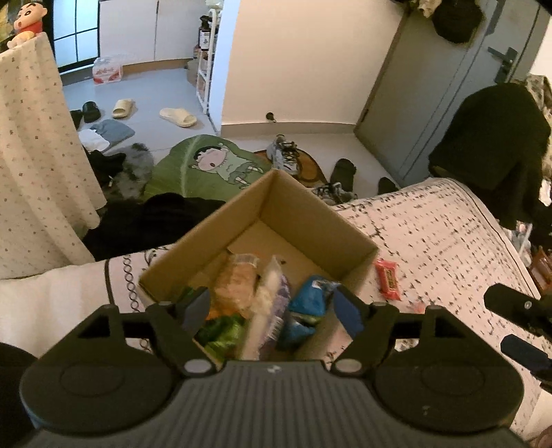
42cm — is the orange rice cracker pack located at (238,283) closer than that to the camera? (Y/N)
Y.
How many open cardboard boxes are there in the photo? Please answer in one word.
One
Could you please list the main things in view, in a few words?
Cardboard box, packaged items, patterned cloth, red packet, green mat, footwear, black gripper
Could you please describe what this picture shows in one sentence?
An open cardboard box holding several packaged items sits on a patterned cloth in front of a black gripper, with a green mat and footwear on the floor behind it.
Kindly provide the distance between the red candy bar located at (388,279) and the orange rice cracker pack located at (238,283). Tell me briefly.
Roughly 22.1cm.
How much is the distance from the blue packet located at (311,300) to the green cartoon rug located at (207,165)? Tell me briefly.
About 94.6cm, straight-line.
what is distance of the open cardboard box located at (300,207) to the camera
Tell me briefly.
Around 30.3cm.
